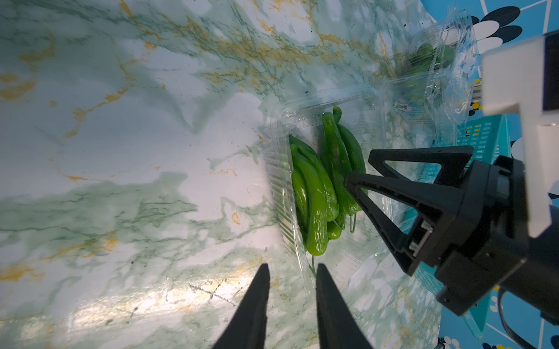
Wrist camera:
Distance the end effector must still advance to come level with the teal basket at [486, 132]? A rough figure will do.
272 millimeters.

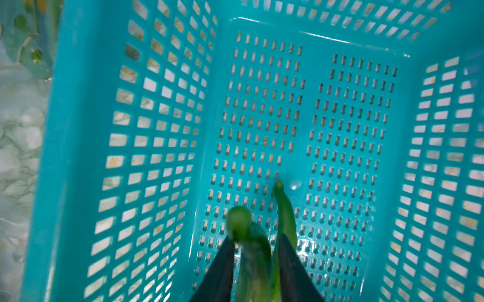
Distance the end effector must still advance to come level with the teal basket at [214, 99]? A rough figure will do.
108 millimeters.

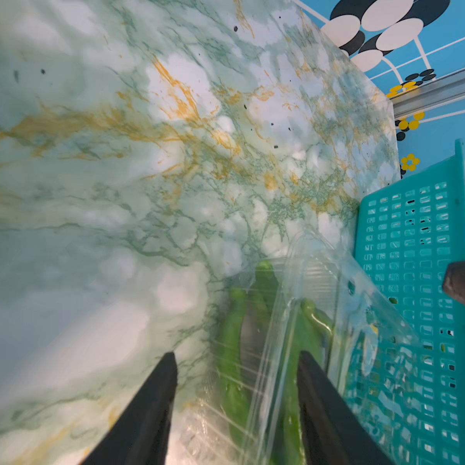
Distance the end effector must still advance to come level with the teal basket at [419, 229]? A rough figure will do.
155 millimeters.

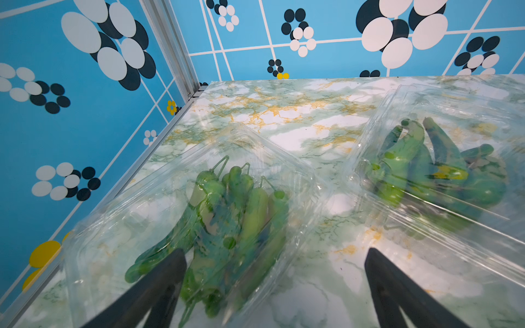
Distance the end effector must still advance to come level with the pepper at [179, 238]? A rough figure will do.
51 millimeters.

